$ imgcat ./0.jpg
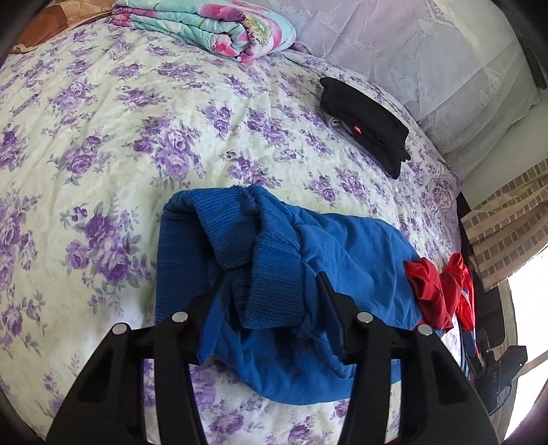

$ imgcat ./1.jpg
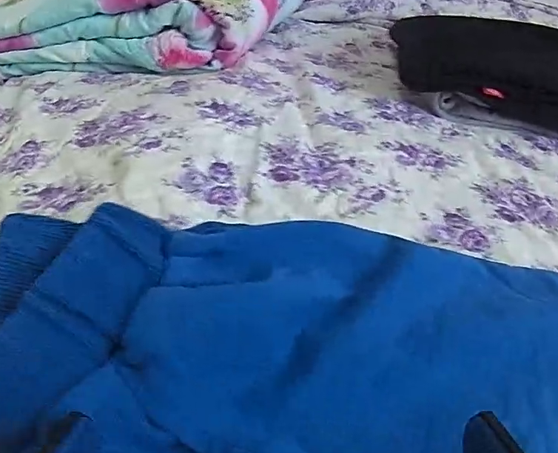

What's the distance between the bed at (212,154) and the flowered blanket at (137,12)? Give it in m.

Roughly 0.262 m in a straight line.

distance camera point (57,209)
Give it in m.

Roughly 0.247 m from the viewpoint.

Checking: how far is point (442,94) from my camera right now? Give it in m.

Roughly 0.439 m from the viewpoint.

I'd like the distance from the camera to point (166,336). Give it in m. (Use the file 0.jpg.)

Roughly 0.061 m.

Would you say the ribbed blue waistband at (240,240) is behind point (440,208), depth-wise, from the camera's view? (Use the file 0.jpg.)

no

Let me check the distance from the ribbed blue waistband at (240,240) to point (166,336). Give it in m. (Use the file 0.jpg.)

Best guess: 0.064 m.

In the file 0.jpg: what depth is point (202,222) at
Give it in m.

0.109 m or so.

